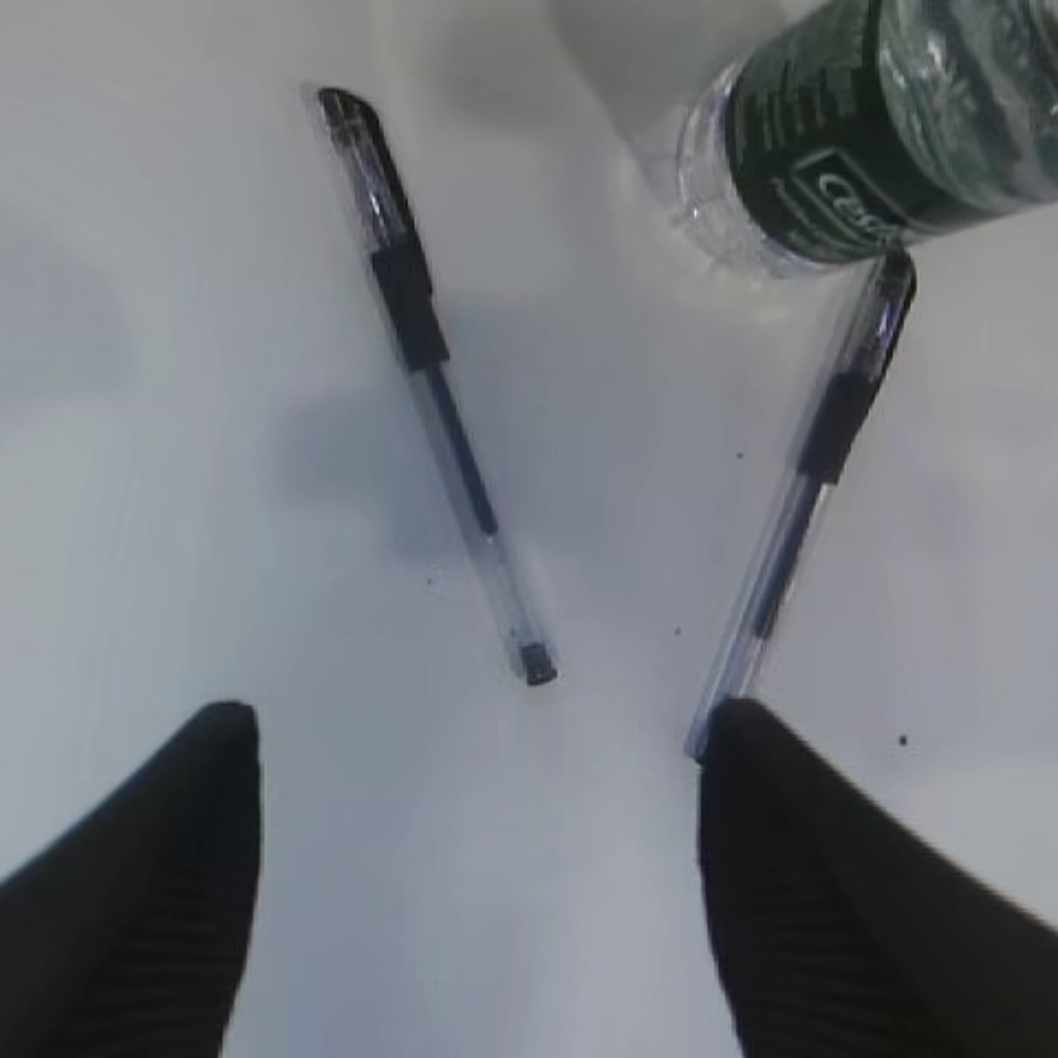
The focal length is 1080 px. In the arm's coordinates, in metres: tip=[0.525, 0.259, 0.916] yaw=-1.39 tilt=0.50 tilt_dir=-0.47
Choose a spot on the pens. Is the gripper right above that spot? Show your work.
Pens: at (430, 375)
Where the gripper would land: (288, 639)
Offset right in the picture ≈ 0.034 m
Offset up in the picture ≈ 0.064 m
Picture right, in the arm's axes = (cos(yaw), sin(yaw)) = (cos(-1.39), sin(-1.39)) = (0.180, -0.984)
Picture up, in the arm's axes = (-sin(yaw), cos(yaw)) = (0.984, 0.180)
Move = offset right · picture right + offset up · picture up = 0.034 · (0.180, -0.984) + 0.064 · (0.984, 0.180) = (0.069, -0.022) m
Target = tip + move = (0.525, 0.259) + (0.069, -0.022) = (0.594, 0.237) m
Length of the move = √(0.069² + (-0.022)²) = 0.072 m
Lined up (within 0.02 m)? 0.072 ≥ 0.02, so no
